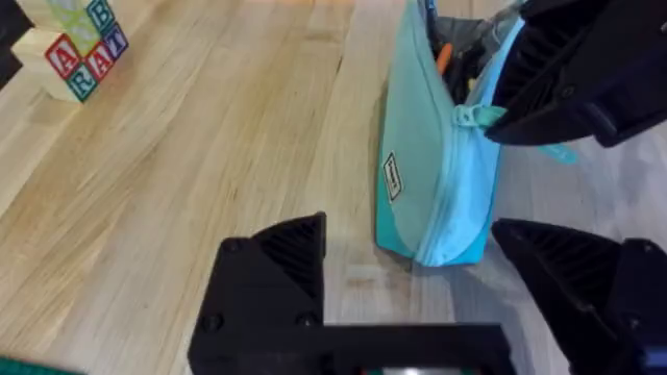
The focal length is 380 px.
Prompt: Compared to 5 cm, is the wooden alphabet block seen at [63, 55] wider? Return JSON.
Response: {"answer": false}

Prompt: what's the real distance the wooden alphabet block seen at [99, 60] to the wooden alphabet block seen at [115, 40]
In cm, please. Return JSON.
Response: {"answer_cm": 3.1}

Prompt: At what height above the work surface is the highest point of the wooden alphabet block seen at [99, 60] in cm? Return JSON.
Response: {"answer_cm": 2.5}

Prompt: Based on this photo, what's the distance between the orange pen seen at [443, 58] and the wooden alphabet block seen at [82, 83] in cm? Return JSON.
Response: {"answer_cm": 33.3}

